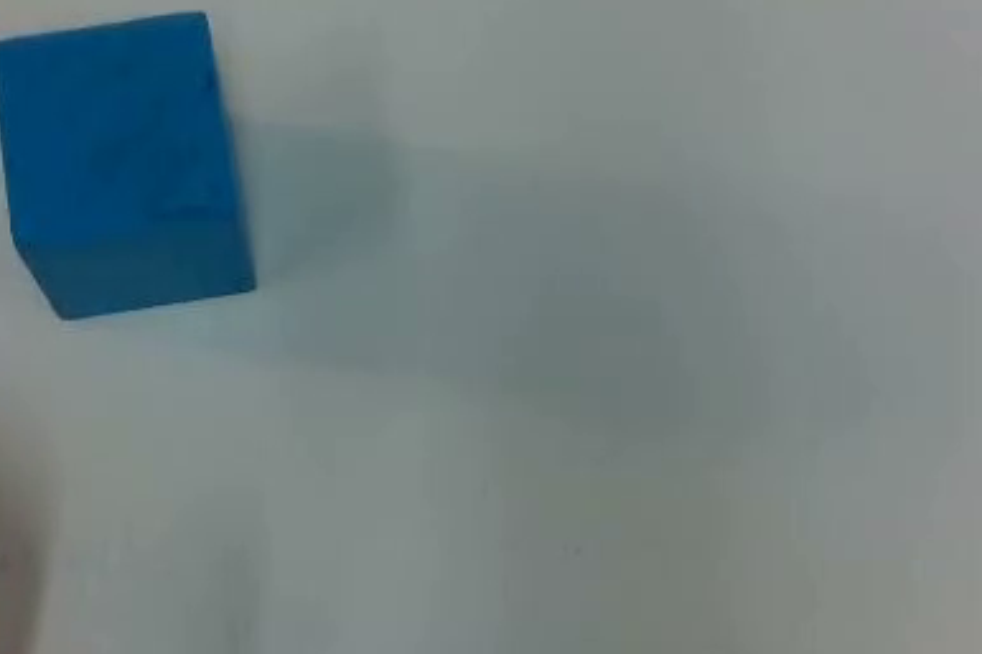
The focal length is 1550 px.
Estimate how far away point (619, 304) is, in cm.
38.2
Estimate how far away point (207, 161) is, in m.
0.342
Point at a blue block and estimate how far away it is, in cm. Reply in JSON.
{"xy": [118, 161], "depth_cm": 34.1}
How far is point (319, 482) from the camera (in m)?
0.372
